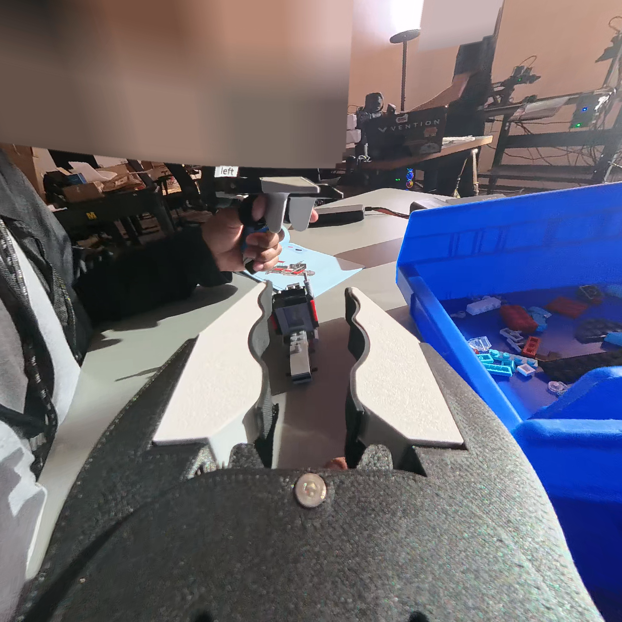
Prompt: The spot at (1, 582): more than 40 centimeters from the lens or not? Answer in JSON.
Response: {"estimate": false}

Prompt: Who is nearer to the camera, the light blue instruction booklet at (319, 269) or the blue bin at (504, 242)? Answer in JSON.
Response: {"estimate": "blue bin"}

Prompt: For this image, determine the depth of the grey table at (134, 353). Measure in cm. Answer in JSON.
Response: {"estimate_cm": 30.5}

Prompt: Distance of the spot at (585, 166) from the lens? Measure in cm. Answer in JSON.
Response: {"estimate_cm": 219.2}

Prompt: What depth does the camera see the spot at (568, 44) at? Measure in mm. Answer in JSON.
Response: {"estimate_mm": 2379}

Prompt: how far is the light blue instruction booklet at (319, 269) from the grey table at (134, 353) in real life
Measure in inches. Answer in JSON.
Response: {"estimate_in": 10.7}

